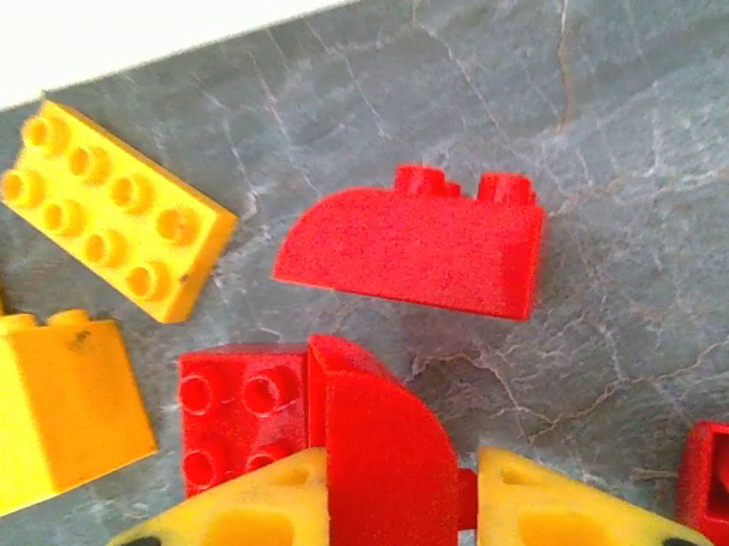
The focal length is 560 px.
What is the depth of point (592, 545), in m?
0.07
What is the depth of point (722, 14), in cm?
11.0
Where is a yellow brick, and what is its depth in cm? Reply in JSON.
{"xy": [138, 225], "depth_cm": 13.9}
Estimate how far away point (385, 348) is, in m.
0.13
